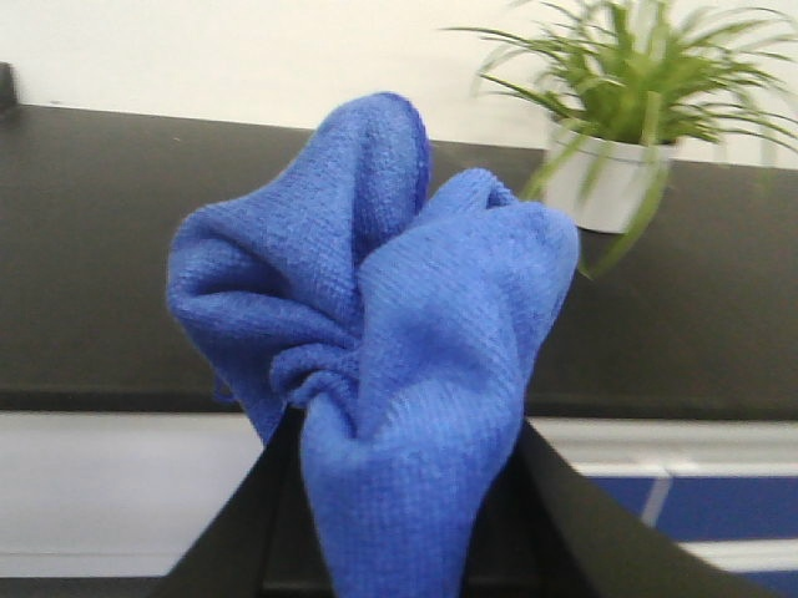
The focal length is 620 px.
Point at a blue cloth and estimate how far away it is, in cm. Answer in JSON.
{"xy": [374, 338], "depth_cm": 9.1}
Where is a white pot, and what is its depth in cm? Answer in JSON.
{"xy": [602, 191], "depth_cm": 82.9}
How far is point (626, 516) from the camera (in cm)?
7.7
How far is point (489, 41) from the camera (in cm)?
111.6
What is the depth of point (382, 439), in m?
0.080
